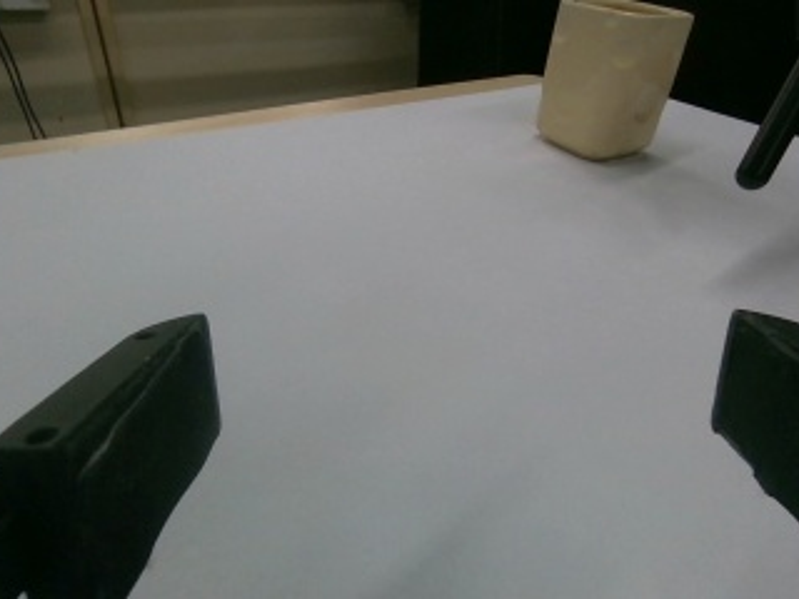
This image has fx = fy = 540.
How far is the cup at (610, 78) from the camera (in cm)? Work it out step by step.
True size ~ 9.5 cm
Edge pixels: (548, 65), (667, 91)
Size in the image = sqrt((667 - 548)**2 + (91 - 65)**2) = 122 px
Depth = focal length * true size / size in the image = 540 * 9.5 / 122 = 42.0 cm
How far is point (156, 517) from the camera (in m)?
0.073
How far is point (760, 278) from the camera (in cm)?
30.9
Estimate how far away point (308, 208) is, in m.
0.333
